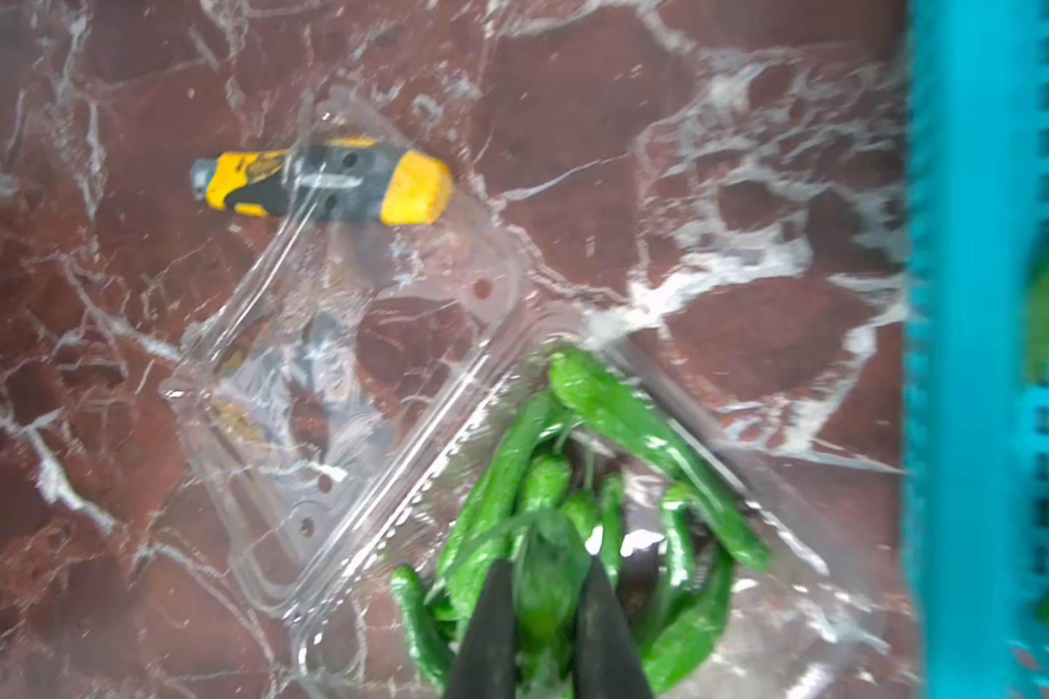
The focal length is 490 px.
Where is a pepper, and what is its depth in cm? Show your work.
Location: (620, 414)
Endpoints: (553, 354), (768, 549)
Apparent size = √((768 - 553)² + (549 - 354)²) = 290 px
True size ≈ 11.0 cm
Depth = focal length × true size / apparent size = 490 × 11.0 / 290 = 18.6 cm
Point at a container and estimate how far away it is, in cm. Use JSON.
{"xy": [347, 390], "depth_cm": 24.7}
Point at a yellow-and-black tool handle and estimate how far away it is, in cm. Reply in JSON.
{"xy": [357, 177], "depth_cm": 22.4}
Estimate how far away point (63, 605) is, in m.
0.293
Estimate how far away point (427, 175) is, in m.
0.214
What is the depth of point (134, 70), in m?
0.289
